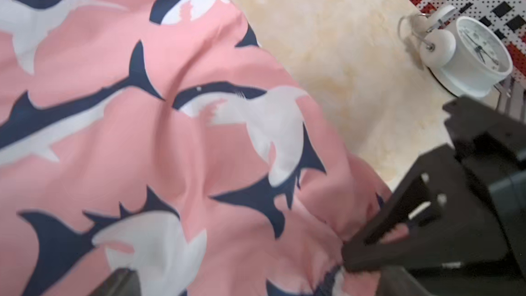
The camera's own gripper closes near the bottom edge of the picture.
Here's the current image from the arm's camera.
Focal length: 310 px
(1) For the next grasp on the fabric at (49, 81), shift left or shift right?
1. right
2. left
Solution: 2. left
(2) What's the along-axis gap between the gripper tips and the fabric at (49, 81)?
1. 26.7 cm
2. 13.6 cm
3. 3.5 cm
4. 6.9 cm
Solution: 2. 13.6 cm
